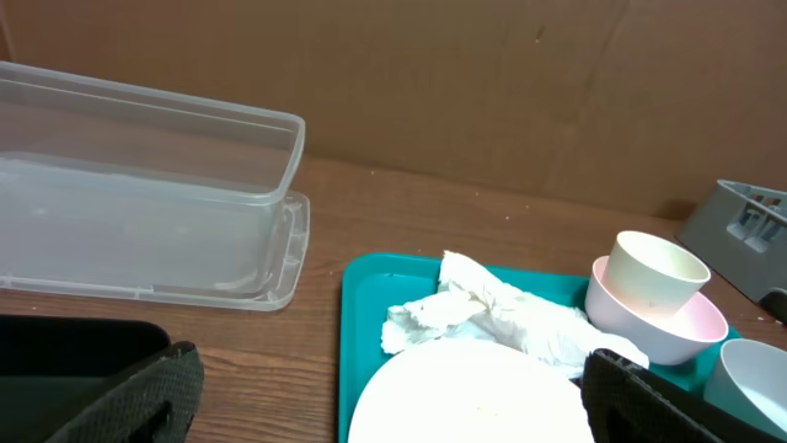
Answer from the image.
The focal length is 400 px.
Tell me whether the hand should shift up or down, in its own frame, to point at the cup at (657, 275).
down
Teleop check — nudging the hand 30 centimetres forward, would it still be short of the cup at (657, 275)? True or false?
false
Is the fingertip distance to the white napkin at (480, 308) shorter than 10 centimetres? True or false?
false
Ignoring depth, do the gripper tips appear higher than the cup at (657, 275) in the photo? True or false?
false
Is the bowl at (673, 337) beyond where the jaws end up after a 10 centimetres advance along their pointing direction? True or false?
true
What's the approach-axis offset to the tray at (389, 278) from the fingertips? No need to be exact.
around 25 centimetres
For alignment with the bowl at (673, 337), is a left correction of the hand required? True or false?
false
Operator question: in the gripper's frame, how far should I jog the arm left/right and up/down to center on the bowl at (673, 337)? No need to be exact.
right by 23 centimetres, down by 16 centimetres
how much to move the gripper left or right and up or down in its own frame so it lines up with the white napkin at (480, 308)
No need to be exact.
right by 7 centimetres, down by 14 centimetres
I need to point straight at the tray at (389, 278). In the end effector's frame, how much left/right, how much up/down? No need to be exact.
left by 1 centimetre, down by 15 centimetres
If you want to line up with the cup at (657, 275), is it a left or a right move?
right
